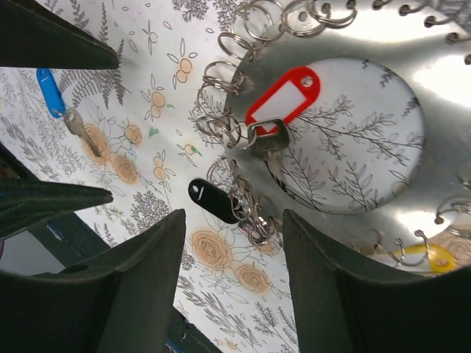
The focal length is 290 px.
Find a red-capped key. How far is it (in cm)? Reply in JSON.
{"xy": [296, 90], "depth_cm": 15.7}
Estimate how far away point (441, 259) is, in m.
0.156
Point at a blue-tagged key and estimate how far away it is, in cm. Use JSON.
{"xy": [49, 90], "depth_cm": 26.7}
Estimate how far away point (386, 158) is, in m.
0.151
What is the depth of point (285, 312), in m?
0.229
